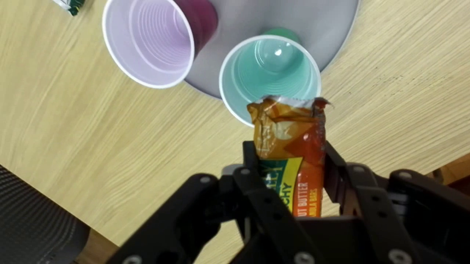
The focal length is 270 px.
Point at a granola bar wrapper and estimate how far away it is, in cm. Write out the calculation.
Pixel: (288, 119)
Opposite edges: (257, 154), (324, 158)
Apparent size = sqrt((324 - 257)^2 + (158 - 154)^2) = 67 px
Physical size: about 3.7 cm
Depth = focal length * physical size / apparent size = 270 * 3.7 / 67 = 14.9 cm
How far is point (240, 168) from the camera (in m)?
0.131
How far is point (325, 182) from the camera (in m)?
0.151
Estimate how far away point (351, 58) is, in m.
0.331
